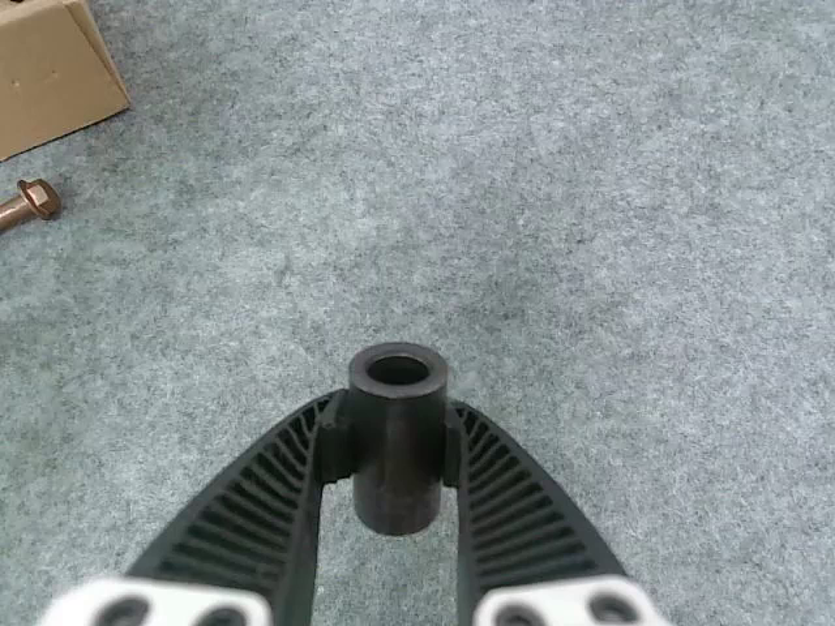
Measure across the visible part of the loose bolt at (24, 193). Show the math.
Real size: about 1.7 cm
Edges: (21, 180), (31, 218)
Apparent size = sqrt((31 - 21)^2 + (218 - 180)^2) = 39 px
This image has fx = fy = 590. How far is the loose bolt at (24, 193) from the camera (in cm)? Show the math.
Depth = focal length * real size / apparent size = 590 * 1.7 / 39 = 25.7 cm
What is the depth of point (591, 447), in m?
0.257
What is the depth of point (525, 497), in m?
0.100
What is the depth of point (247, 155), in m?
0.297
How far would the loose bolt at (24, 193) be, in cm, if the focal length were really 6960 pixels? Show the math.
Depth = focal length * real size / apparent size = 6960 * 1.7 / 39 = 303.4 cm
